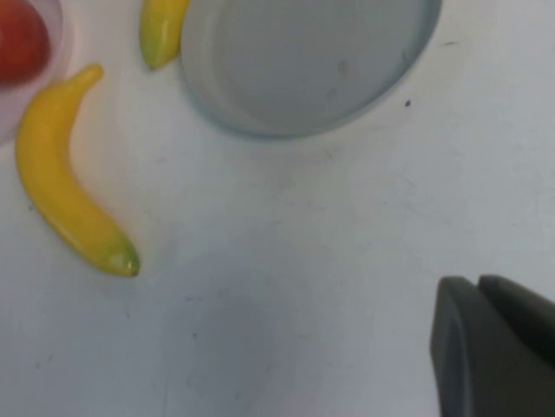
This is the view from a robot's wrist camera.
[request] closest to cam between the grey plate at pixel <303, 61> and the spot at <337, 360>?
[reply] The spot at <337, 360>.
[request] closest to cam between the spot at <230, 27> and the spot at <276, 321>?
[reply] The spot at <276, 321>.
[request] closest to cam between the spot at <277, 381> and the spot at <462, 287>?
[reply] The spot at <462, 287>.
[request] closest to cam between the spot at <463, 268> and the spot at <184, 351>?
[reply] The spot at <463, 268>.
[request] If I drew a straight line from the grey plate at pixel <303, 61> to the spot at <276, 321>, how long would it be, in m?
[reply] 0.186 meters.
